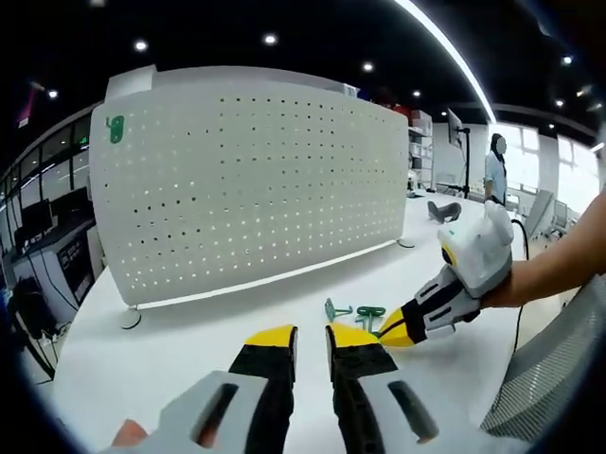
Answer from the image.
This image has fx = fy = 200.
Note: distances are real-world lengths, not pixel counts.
Between the spot at pixel (438, 255) and the spot at pixel (151, 272), the distance is 0.65 m.
Measured from the camera, the spot at pixel (351, 172) is 0.40 m away.
Relative to the camera, the spot at pixel (430, 207) sits at a depth of 0.74 m.
The distance from the spot at pixel (430, 207) to the spot at pixel (161, 309) is 0.95 m.
The estimated depth of the spot at pixel (438, 255) from the camera is 0.45 m.
Between the spot at pixel (161, 309) and the spot at pixel (239, 360), the nearer to the camera turns out to be the spot at pixel (239, 360).
A straight line from the spot at pixel (351, 172) to the spot at pixel (368, 282) would be 0.23 m long.
How much farther the spot at pixel (368, 282) is than the spot at pixel (151, 272) from the camera: 0.11 m.
